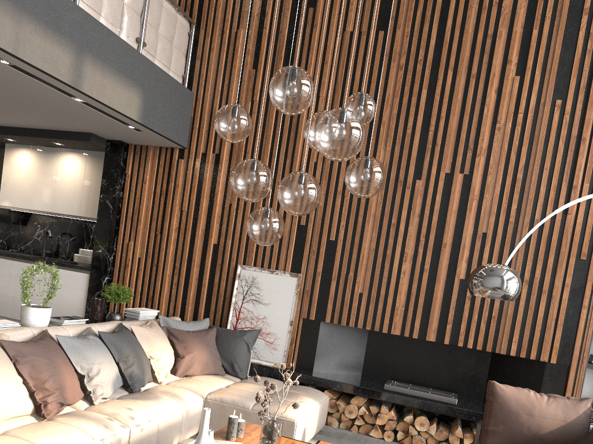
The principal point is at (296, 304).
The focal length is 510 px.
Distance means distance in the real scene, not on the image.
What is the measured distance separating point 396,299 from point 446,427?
1.33 meters

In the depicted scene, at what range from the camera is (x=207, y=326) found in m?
5.20

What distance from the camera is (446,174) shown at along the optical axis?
15.8 ft

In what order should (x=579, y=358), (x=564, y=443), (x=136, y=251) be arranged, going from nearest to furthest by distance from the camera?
(x=564, y=443)
(x=579, y=358)
(x=136, y=251)

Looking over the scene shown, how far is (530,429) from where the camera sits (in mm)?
3609

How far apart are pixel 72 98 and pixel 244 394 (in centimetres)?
292

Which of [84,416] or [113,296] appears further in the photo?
[113,296]

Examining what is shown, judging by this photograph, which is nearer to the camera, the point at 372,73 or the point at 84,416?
the point at 84,416

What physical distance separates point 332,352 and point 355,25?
10.9 feet

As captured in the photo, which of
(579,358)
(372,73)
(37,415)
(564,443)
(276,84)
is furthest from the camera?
(372,73)

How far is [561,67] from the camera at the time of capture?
4.51m

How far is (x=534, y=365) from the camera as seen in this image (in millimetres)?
4705

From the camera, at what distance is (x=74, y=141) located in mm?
5743

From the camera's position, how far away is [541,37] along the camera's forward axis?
4.56 metres

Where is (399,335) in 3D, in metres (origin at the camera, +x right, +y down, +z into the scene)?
(1.10, 0.33, 5.43)

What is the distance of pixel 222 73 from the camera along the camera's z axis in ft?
18.0

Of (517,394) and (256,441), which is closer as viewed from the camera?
(256,441)

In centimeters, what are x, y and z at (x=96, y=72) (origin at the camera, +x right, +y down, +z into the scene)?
(-165, -192, 419)

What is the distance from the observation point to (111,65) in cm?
433

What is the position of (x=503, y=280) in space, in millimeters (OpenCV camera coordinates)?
(1251, -147, 3062)

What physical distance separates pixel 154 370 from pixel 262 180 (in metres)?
2.18

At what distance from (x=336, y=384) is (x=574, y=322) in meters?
2.24

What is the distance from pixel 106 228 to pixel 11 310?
1.74 metres
